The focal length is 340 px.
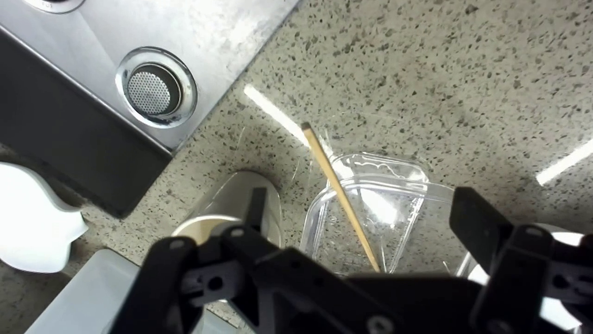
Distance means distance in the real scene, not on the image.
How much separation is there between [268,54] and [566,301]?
0.801 feet

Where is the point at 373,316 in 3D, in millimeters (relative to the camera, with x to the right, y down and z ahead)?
(16, 31, 71)

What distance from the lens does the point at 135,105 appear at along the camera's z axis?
0.461 m

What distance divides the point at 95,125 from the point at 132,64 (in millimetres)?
93

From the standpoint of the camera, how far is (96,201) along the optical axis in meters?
0.370

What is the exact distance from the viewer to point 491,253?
128 millimetres

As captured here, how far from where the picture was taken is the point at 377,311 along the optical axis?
0.072m

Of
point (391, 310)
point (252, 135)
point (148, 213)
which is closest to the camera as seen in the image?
point (391, 310)

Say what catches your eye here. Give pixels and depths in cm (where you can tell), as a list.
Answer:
- clear plastic container (312, 218)
- wooden chopstick (343, 196): 23.3 cm
- counter (440, 92): 28.3 cm
- beige cup (231, 200): 26.9 cm

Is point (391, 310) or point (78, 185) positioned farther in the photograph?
point (78, 185)

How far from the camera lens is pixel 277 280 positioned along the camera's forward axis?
8.7cm

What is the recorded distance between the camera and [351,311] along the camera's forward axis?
0.073 m

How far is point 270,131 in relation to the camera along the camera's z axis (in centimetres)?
31.2

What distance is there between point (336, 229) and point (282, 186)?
74 millimetres

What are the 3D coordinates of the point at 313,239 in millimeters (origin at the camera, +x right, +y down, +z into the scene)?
(15, 75, 357)

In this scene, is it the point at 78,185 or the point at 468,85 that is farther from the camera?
the point at 78,185

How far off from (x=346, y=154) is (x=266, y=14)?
0.213m

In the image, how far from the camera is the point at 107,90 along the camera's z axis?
46.6cm
